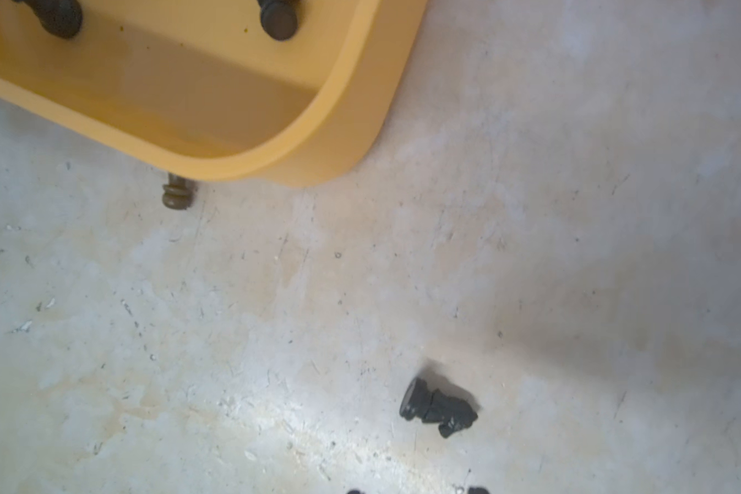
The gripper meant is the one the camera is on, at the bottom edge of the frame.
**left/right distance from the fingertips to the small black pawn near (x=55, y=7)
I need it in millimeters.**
177 mm to the left

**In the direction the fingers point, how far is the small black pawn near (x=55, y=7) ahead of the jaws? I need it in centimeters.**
15.1 cm

